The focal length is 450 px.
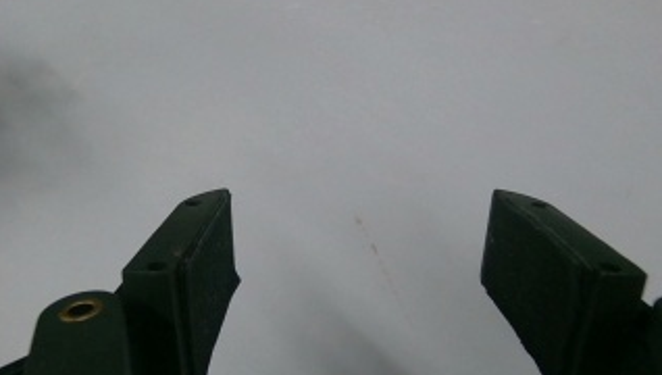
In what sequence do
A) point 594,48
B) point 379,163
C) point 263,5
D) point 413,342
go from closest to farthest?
point 413,342, point 379,163, point 594,48, point 263,5

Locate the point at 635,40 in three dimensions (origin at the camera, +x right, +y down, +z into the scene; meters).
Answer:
(0.147, -0.070, 0.223)

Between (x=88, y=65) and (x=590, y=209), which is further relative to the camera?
(x=88, y=65)

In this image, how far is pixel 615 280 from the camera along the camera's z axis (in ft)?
0.223

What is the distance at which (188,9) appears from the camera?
0.287 metres

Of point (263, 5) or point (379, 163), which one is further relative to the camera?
point (263, 5)

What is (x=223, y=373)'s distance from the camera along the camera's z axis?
0.142 metres

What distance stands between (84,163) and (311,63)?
0.122m

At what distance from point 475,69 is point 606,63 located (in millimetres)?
59

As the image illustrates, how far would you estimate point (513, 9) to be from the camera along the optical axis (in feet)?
0.819

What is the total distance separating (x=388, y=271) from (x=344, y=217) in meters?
0.029

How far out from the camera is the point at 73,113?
9.21 inches

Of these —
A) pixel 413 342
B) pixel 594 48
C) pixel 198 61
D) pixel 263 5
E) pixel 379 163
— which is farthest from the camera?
pixel 263 5

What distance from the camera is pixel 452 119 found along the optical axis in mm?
202

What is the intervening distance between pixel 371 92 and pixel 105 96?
0.142 metres

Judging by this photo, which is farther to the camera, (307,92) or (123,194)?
(307,92)

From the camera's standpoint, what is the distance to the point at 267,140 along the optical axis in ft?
0.678

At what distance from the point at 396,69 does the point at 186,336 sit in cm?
18.5

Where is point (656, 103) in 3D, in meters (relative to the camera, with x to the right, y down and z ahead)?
(0.138, -0.036, 0.196)

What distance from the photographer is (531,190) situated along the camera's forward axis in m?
0.174

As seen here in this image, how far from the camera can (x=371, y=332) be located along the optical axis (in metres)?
0.146

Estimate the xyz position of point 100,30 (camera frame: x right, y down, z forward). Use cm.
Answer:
(-14.5, -9.9, 28.3)
